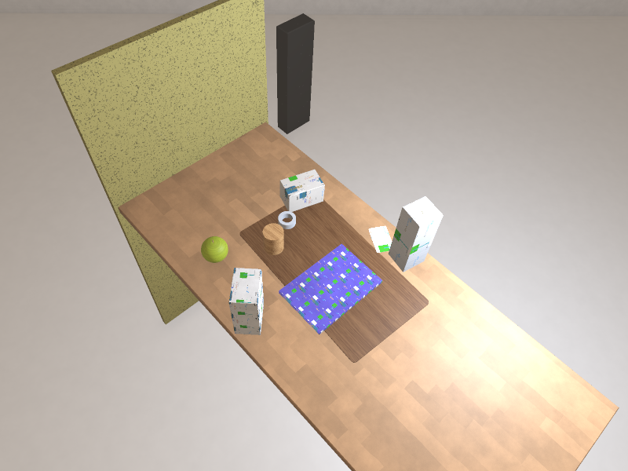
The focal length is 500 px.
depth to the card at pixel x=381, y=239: 1.44m.
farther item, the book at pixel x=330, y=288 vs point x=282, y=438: Point x=282, y=438.
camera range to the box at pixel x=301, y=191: 1.44m.
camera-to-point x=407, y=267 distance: 1.37m.
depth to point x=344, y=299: 1.32m.
